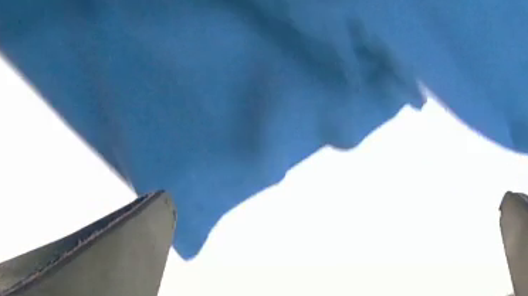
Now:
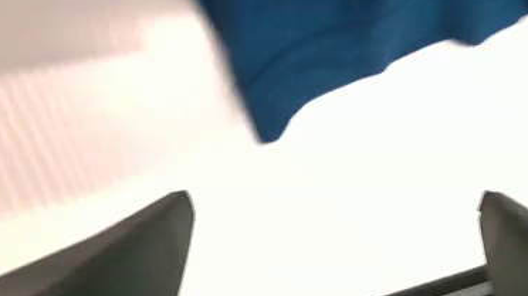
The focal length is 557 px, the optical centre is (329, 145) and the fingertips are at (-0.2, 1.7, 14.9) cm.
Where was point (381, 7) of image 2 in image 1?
[262, 138]
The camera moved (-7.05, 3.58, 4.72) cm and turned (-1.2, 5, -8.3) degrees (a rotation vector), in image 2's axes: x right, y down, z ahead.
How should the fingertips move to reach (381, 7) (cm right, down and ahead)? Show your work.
Match in image 1: (262, 138)
Lens distortion: small
Without the rotation = (262, 138) rotated by (1.2, -5, 8.3) degrees = (215, 113)
Shift in x = 215 - 381 = -166 px
Pixels from centre = 215 - 329 = -114 px
Depth = (focal length * move right - pixels from centre * move ahead) / shift = (557 * (-7.05) - (-114) * 4.72) / (-166) = (-3926.85 - (-538.08)) / (-166) = -3388.77 / (-166) = 20.4 cm
Right of the camera = (x - centre x) * depth / focal length = (381 - 329) * 20.4 / 557 = 1.9 cm
Down from the camera = (y - centre y) * depth / focal length = (7 - 145) * 20.4 / 557 = -5.1 cm
Offset = (right, down, depth) - fingertips = (1.9, -5.1, 20.4) - (-0.2, 1.7, 14.9) = (2.1, -6.8, 5.5) cm
Is that point where the fingertips would close? no
